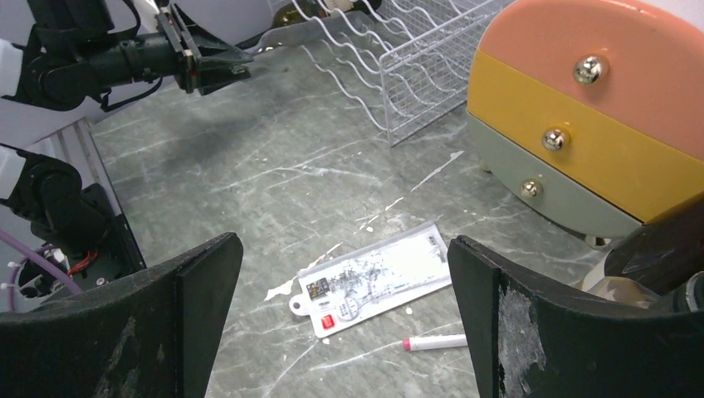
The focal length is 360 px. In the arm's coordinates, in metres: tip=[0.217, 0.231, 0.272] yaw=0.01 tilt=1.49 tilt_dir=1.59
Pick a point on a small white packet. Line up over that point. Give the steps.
Small white packet: pixel (379, 277)
Spot straight below the gripper: (385, 367)
Gap right in the image ≈ -0.002 m
Gap up in the image ≈ 0.095 m
Image right, in the arm's axes = (cos(yaw), sin(yaw)) = (cos(0.01), sin(0.01)) = (1.000, 0.010)
Image up, in the arm's axes = (-sin(yaw), cos(yaw)) = (-0.010, 1.000)
Move = gap right * image right + gap up * image up = -0.002 * (1.000, 0.010) + 0.095 * (-0.010, 1.000) = (-0.003, 0.095) m
Goal = tip + move = (0.217, 0.231) + (-0.003, 0.095) = (0.214, 0.326) m
Distance to move = sqrt((-0.003)^2 + 0.095^2) = 0.095 m
Lined up before the move (within 0.02 m)? 0.095 >= 0.02, so no
